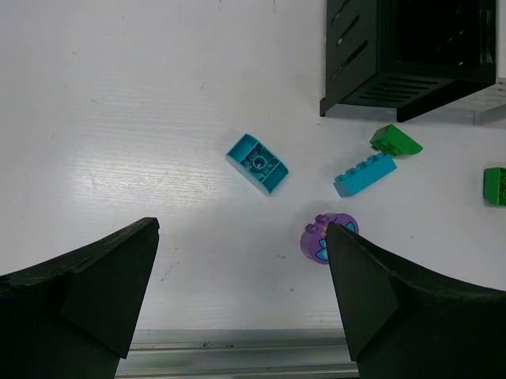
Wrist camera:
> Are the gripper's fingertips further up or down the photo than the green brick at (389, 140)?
In the photo, the gripper's fingertips appear further down.
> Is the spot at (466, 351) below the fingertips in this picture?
Yes.
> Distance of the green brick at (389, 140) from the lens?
It's about 34.7 cm away.
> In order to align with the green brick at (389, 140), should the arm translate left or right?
I'd say right.
